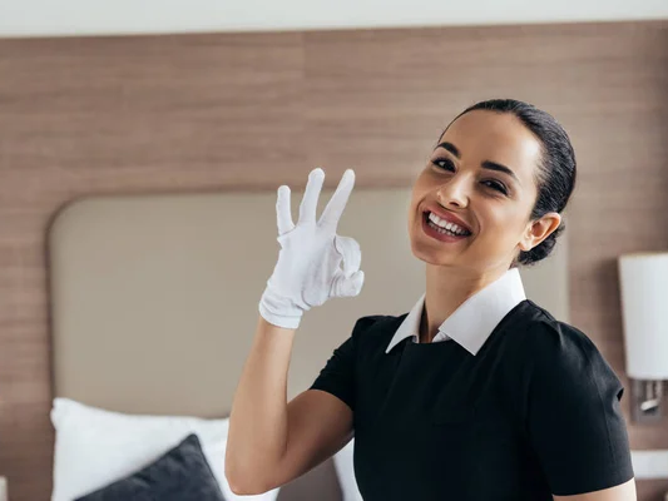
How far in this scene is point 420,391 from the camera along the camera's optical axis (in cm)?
110

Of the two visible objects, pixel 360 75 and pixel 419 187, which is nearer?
pixel 419 187

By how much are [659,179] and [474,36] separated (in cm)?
79

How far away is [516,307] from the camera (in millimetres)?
1119

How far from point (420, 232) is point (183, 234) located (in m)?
1.64

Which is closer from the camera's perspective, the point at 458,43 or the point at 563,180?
the point at 563,180

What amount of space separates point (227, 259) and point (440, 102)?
87cm

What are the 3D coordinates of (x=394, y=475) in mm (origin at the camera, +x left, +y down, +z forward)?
(-80, 299, 1081)

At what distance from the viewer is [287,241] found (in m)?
1.22

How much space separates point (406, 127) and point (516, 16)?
0.53 metres

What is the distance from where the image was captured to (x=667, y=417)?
2.76 metres

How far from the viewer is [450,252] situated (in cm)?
109

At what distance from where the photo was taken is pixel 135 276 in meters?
2.63

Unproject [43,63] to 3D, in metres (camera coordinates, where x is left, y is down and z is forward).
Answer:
(0.94, -0.61, 2.65)

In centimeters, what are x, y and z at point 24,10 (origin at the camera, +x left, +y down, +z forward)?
(101, -78, 266)

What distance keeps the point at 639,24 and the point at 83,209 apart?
1.93m

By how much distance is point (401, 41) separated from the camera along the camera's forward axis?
2.68m

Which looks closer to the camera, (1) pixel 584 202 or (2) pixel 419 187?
(2) pixel 419 187

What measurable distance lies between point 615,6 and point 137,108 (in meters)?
1.63

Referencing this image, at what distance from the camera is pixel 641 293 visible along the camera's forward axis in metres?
2.58

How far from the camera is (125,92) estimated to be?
266cm
